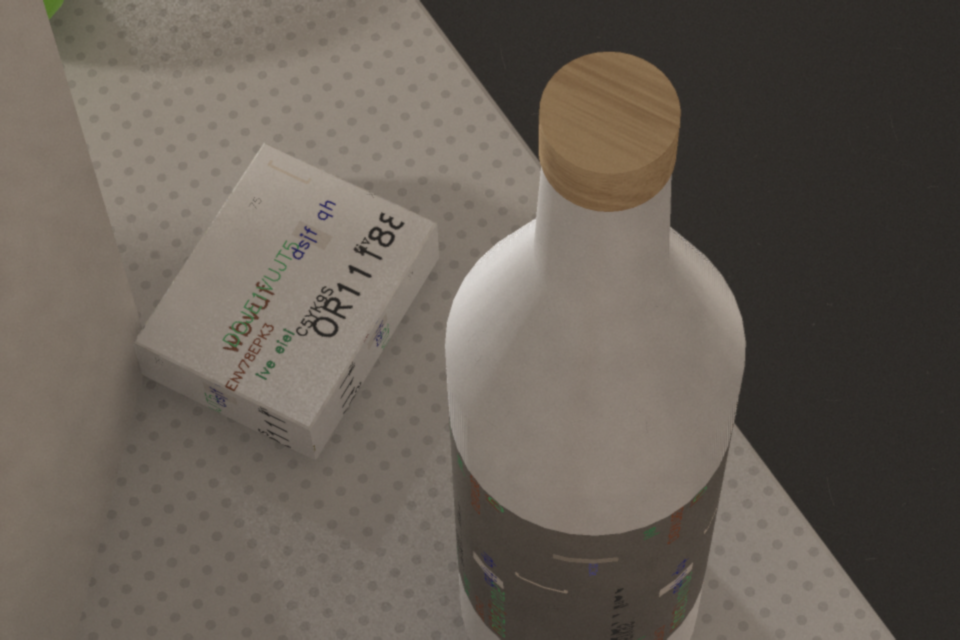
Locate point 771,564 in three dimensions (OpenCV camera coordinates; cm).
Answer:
(9.3, 7.8, 81.9)

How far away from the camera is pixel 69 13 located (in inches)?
35.97

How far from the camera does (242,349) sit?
0.83 meters

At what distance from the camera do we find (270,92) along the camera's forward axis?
2.947 ft

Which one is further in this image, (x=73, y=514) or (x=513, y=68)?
(x=513, y=68)

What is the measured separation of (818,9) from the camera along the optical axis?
1789 millimetres

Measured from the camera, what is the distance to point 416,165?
88.5 centimetres

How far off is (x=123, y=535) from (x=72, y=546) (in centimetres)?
3.9

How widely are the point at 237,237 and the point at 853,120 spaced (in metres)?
0.97

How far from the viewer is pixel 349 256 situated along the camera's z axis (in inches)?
33.07

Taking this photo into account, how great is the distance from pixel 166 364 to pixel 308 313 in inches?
1.92

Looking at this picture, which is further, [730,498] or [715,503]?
[730,498]

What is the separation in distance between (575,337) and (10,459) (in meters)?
0.18

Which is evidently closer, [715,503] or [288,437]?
[715,503]

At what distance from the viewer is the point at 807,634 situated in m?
0.81

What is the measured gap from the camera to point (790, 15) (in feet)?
5.86

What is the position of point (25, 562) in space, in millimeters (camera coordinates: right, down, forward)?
(-130, 69, 734)

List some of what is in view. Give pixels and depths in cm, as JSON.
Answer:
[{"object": "box", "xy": [288, 300], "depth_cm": 83.3}]
